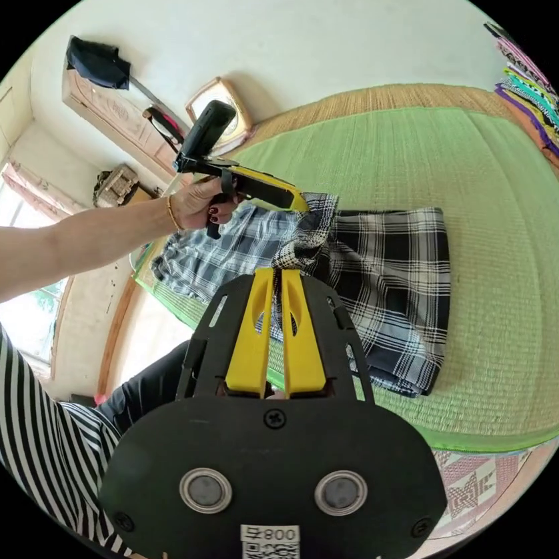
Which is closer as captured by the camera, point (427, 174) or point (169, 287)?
point (427, 174)

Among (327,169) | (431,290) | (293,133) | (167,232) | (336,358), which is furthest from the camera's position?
(293,133)

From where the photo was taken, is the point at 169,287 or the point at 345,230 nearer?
the point at 345,230

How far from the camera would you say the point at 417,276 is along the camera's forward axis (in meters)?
0.194

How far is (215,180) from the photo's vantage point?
0.217m

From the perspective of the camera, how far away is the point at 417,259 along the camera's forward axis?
0.201 meters

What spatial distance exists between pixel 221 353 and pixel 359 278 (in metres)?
0.211

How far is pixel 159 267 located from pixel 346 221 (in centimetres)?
57.1

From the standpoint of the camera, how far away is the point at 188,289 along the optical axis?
430mm

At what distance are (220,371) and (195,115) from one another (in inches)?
49.03

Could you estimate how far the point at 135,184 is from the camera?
1.602 metres

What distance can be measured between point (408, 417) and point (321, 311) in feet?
0.639

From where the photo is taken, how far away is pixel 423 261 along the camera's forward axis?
196 mm

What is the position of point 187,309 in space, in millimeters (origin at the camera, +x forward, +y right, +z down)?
(390, -205, 69)

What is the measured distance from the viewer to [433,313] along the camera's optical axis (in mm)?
170

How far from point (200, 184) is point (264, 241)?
174 mm

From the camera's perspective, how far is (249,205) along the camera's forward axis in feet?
1.483

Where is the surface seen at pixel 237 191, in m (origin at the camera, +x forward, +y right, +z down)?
(0.225, -0.054, -0.114)

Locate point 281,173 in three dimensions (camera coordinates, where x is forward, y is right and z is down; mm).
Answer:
(456, 5, -281)

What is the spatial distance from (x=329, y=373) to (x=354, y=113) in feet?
2.238

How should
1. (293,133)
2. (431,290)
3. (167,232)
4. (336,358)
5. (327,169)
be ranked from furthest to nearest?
(293,133) → (327,169) → (167,232) → (431,290) → (336,358)

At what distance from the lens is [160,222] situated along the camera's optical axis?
0.250 m

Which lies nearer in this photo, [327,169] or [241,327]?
[241,327]
